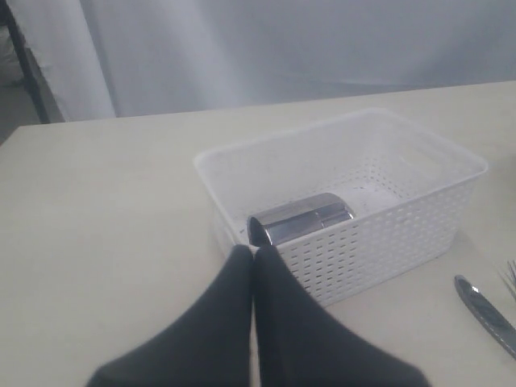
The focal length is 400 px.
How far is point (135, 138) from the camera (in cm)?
60.1
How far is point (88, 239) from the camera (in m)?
0.41
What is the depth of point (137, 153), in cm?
56.2
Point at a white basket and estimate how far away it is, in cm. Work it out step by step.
Position in the image: (405, 181)
Edge pixels: (329, 120), (373, 284)
Apparent size = sqrt((373 - 329)^2 + (284 - 120)^2) = 170 px
True size ≈ 16.7 cm
Distance from the camera = focal length * true size / apparent size = 400 * 16.7 / 170 = 39.3 cm
